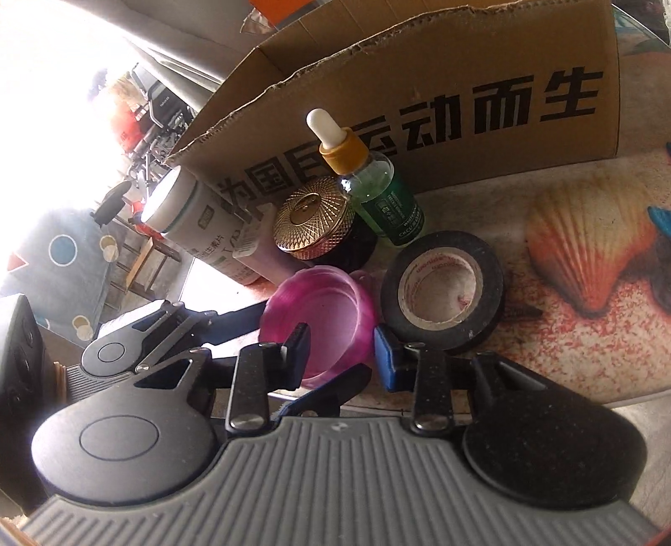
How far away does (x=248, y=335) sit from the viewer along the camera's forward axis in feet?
0.795

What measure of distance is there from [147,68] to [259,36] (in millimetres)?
585

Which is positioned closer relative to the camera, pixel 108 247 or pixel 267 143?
pixel 267 143

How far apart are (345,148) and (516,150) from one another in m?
0.104

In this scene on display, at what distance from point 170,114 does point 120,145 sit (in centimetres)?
45.8

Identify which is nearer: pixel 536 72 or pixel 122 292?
pixel 536 72

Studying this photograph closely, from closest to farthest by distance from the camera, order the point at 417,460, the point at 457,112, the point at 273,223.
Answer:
the point at 417,460 < the point at 457,112 < the point at 273,223

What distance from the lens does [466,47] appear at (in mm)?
111

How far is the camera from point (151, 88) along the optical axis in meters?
1.368

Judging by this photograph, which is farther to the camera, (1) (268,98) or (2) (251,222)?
(2) (251,222)

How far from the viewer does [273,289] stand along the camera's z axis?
0.254 m

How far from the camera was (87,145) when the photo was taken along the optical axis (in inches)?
66.22

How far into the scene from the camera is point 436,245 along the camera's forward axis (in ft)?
0.562

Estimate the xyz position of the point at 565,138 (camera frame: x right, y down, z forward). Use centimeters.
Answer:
(13.2, -6.9, 13.8)

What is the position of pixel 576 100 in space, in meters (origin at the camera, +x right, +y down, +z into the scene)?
(0.124, -0.082, 0.114)

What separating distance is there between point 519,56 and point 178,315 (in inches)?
9.61

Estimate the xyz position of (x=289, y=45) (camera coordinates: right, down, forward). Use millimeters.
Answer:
(-63, -262, 324)

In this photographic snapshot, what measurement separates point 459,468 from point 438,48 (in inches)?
5.99

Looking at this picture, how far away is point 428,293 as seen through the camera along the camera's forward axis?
0.174 meters

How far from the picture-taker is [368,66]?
0.433ft

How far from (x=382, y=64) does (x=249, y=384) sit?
0.143m

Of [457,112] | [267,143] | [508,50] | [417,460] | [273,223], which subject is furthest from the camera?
[273,223]

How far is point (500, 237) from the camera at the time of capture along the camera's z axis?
0.165 meters
